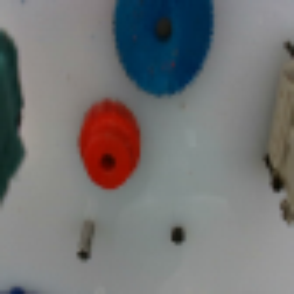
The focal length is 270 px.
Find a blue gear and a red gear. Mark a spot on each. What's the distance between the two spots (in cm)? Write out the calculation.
Blue gear: at (162, 40), depth ≈ 19.9 cm
Red gear: at (110, 145), depth ≈ 21.5 cm
Gap across the image ≈ 9.2 cm
Depth gap = 21.5 - 19.9 = 1.6 cm
Total distance = √(gap across the image² + depth gap²) = √(9.2² + 1.6²) = 9.3 cm
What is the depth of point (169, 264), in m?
0.301
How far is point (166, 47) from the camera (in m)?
0.201
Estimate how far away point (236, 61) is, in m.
0.224
